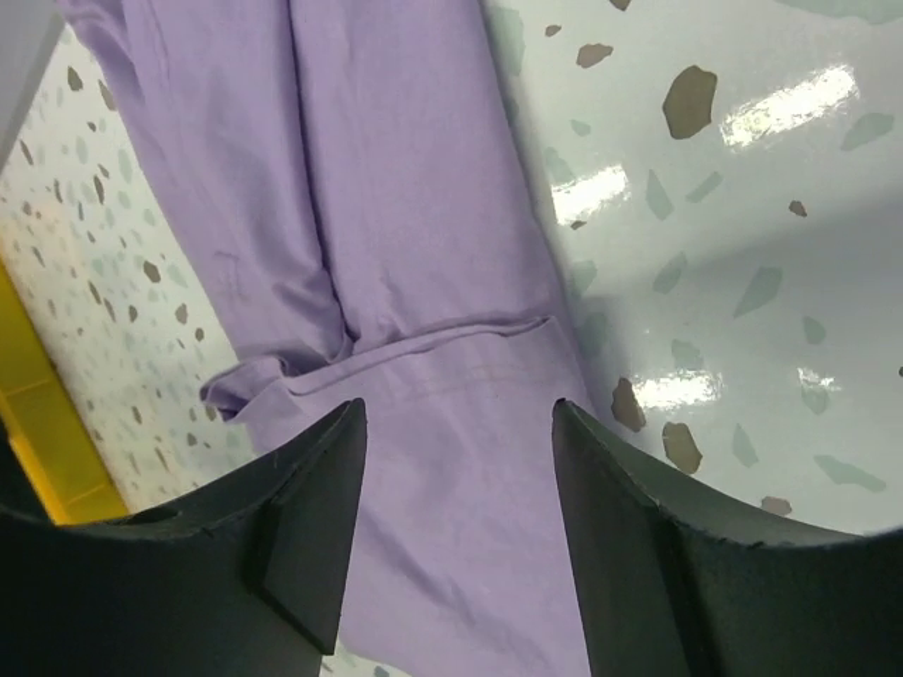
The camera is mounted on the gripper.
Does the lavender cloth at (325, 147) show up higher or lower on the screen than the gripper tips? higher
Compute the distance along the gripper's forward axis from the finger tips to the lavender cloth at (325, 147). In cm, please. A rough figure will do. 14
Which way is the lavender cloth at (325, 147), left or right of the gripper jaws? left
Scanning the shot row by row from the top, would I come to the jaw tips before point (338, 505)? yes
